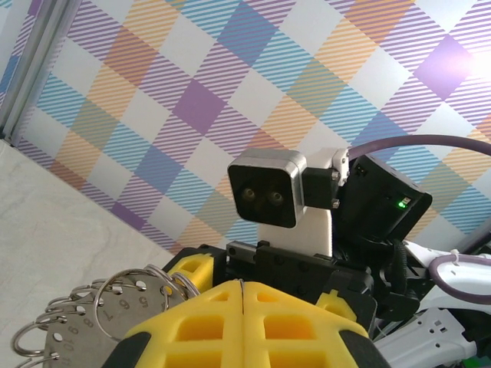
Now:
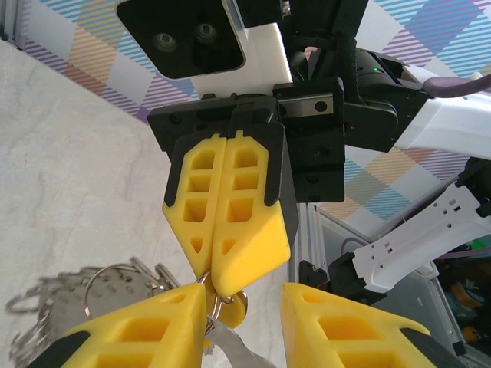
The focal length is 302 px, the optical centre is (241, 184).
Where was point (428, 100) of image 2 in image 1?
moved
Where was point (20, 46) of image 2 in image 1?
[13, 144]
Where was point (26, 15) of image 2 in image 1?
[26, 120]
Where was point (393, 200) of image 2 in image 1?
hidden
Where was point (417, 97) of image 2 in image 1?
moved
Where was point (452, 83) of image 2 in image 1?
moved
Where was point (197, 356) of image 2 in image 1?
on the gripper
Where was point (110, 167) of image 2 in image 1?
[71, 257]
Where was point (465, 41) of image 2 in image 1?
[402, 157]
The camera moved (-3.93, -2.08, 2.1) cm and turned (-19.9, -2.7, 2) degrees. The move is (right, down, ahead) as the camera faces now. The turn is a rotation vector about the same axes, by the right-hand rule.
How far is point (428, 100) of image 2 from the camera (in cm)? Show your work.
In image 1: it moved, so can't triangulate
Depth ≈ 22.5 cm
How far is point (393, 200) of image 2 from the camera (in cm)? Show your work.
In image 1: hidden, so can't triangulate
Depth ≈ 78.7 cm
